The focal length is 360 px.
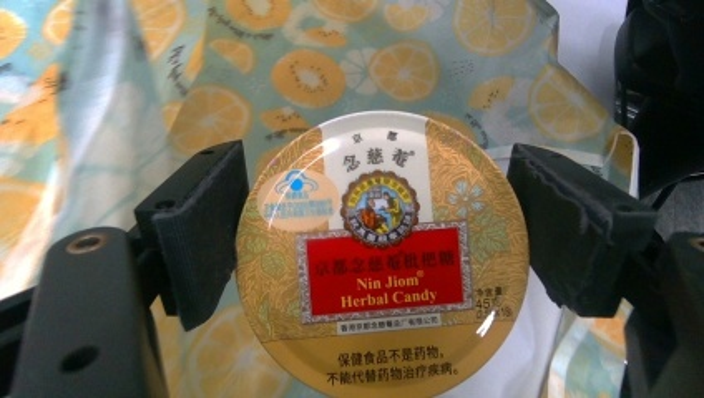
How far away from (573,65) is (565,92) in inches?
3.58

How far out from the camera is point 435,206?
0.080 m

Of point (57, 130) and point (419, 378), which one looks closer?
point (419, 378)

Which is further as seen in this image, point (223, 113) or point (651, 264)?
point (223, 113)

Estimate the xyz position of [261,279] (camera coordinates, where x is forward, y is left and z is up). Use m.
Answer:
(0.079, 0.020, -0.018)

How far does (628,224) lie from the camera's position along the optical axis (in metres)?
0.067

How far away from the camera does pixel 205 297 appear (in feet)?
0.254

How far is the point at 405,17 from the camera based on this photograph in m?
0.260

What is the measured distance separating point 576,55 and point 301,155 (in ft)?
0.995

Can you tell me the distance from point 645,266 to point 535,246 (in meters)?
0.024

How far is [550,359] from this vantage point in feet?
0.615

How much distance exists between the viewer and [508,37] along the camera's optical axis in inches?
8.89

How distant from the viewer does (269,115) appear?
22.0 cm

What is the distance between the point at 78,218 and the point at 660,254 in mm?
223

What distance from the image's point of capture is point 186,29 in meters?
0.235

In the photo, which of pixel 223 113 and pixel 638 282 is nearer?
pixel 638 282

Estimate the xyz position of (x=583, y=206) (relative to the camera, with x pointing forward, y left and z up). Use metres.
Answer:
(0.074, -0.048, -0.002)

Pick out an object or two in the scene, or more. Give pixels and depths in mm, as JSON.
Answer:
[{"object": "tin", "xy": [382, 249], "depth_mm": 79}]
